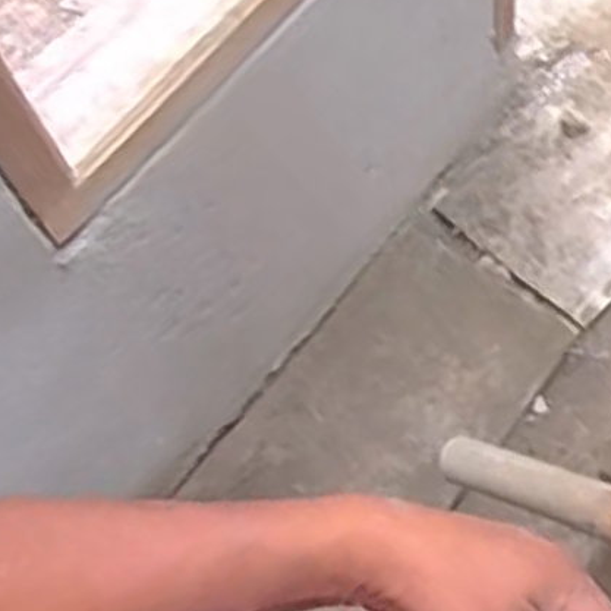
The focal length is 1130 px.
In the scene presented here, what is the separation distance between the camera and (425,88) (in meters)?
1.49

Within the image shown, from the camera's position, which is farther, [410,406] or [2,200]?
[410,406]

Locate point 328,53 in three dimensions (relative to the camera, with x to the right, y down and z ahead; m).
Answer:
(0.028, -0.284, 1.280)

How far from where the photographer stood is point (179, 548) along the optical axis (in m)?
0.48

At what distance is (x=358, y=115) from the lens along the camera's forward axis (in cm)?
140.7

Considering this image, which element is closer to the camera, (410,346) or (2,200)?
(2,200)

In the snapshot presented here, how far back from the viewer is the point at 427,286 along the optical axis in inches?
63.57

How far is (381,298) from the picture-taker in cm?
161.2

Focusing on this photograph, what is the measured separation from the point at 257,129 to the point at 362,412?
0.46 metres

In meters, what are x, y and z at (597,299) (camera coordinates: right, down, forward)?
(0.416, -0.008, 1.575)

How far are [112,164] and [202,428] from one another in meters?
0.47

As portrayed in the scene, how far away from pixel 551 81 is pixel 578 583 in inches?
54.09

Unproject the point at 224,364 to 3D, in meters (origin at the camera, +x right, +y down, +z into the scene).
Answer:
(-0.095, 0.072, 1.413)

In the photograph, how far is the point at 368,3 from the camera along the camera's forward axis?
4.203 ft

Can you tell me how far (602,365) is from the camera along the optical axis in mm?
1532

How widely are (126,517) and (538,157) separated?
52.01 inches

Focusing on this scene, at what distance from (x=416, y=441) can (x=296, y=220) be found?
340 millimetres

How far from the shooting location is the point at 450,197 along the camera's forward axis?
66.43 inches

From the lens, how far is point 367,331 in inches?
62.91

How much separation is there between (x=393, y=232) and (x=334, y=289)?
0.452ft
